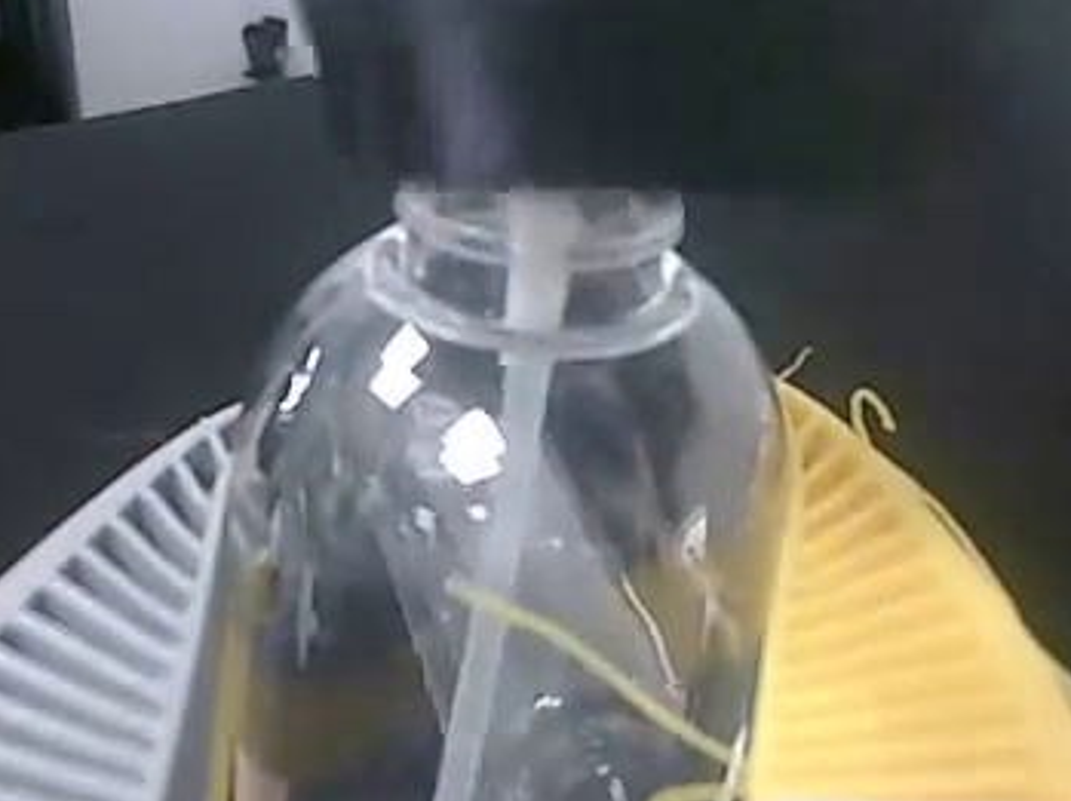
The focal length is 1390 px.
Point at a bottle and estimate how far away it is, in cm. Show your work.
Position in the image: (428, 563)
Endpoints: (237, 584), (768, 584)
Span in pixels = 768 - 237 = 531 px
Physical span ≈ 4.0 cm
Depth = focal length · physical span / span in pixels = 1390 · 4.0 / 531 = 10.5 cm
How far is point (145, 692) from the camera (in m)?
0.092
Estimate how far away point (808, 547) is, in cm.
10.5
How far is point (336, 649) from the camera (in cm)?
10.4
